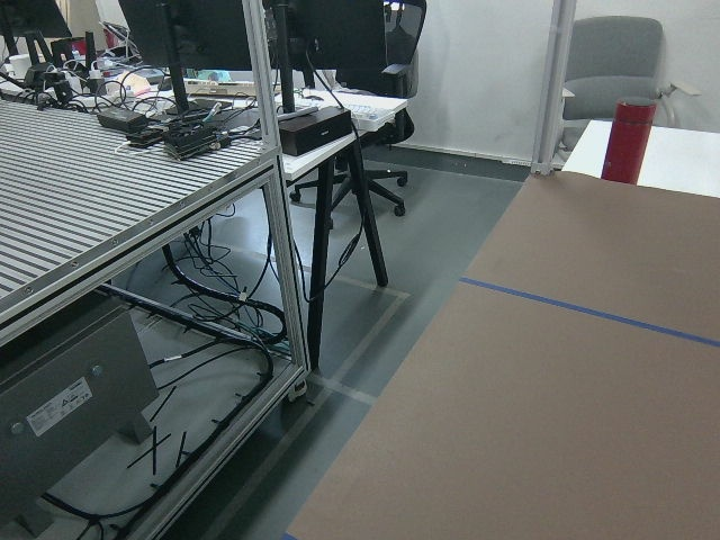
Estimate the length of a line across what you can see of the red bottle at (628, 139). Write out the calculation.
True size ≈ 6.1 cm
Edges: (610, 135), (646, 143)
Apparent size = √((646 - 610)² + (143 - 135)²) = 37 px
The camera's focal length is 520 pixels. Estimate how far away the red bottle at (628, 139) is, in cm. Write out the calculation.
Distance = focal length × true size / apparent size = 520 × 6.1 / 37 = 85.7 cm
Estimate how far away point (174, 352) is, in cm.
168.8
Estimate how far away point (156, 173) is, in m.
1.140
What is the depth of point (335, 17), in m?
1.450
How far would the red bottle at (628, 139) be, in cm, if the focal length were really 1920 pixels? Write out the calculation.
Distance = focal length × true size / apparent size = 1920 × 6.1 / 37 = 316.5 cm
